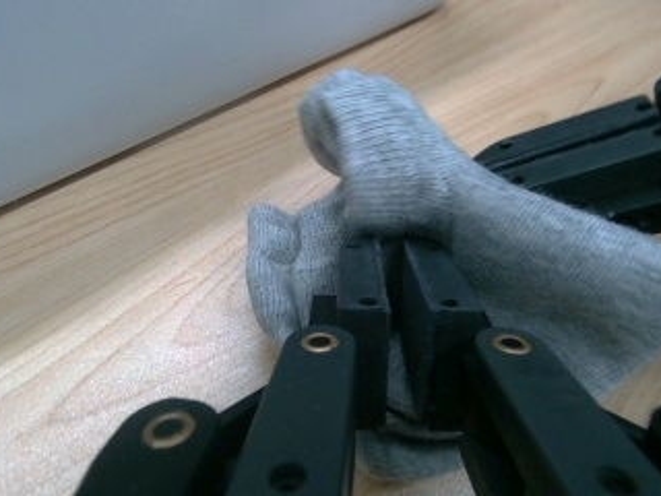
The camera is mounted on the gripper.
Measure the straight-line distance from the grey sock at pixel (x=527, y=257) to pixel (x=302, y=339). (in cm) Answer: ~4.1 cm
Measure the straight-line distance from pixel (x=3, y=137) to pixel (x=52, y=410). (in cm) Answer: ~7.1 cm
Measure the straight-line distance from pixel (x=564, y=189) to pixel (x=366, y=58). (in cm) Answer: ~13.8 cm
Measure the straight-line distance from pixel (x=585, y=135) to pixel (x=343, y=172). (in cm) Answer: ~5.2 cm
